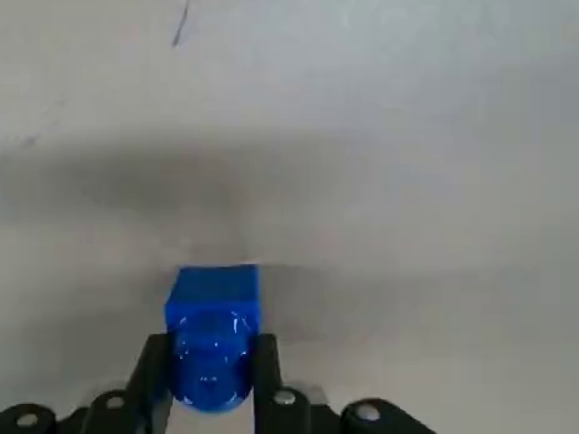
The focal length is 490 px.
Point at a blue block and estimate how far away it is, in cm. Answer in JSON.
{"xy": [213, 302], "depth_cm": 15.5}
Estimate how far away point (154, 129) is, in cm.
18.1
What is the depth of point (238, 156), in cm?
18.2
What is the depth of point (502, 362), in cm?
19.4
